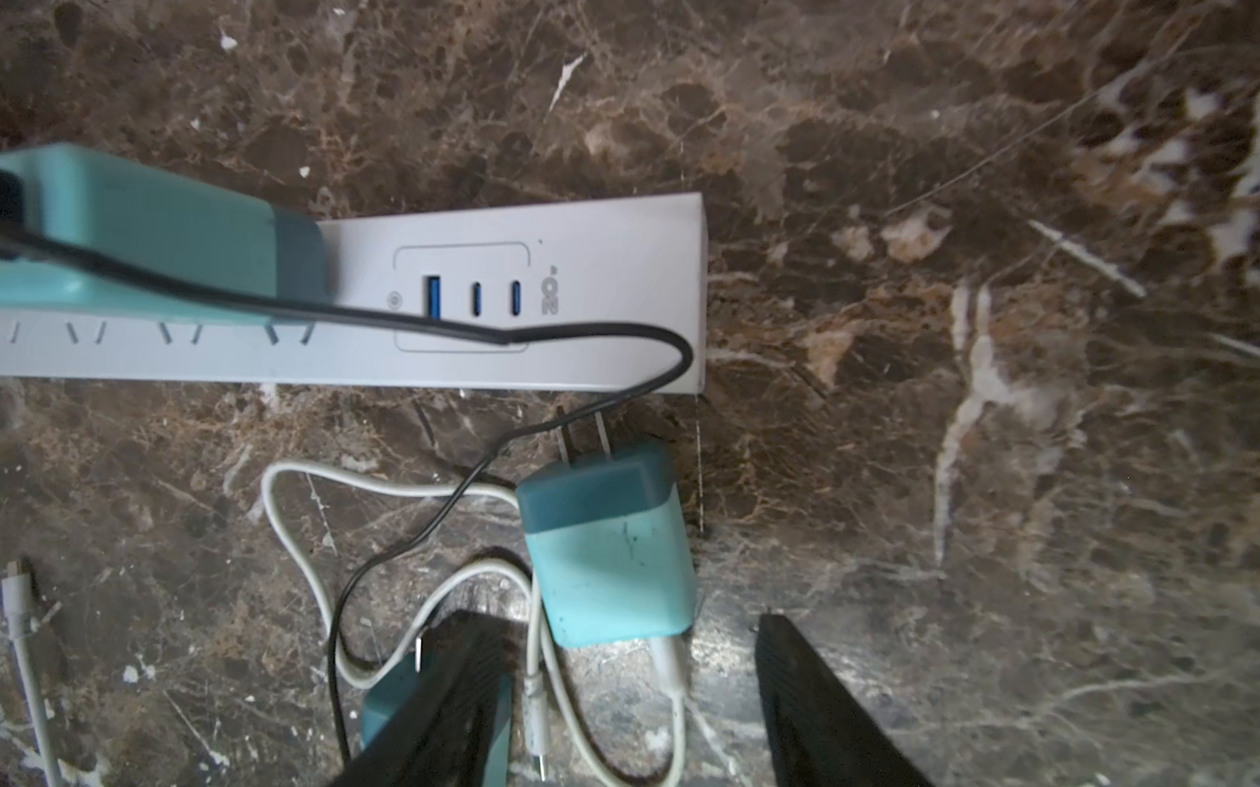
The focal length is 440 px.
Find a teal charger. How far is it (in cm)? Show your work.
Location: (601, 512)
Edge pixels: (533, 565), (685, 532)
Apparent size = √((685 - 533)² + (565 - 532)²) = 156 px
True size ≈ 4.2 cm
Distance = focal length × true size / apparent size = 440 × 4.2 / 156 = 11.8 cm
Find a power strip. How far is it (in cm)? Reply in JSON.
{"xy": [522, 266], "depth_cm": 11.0}
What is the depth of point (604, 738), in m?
0.15
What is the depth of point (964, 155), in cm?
11.4
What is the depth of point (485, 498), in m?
0.15
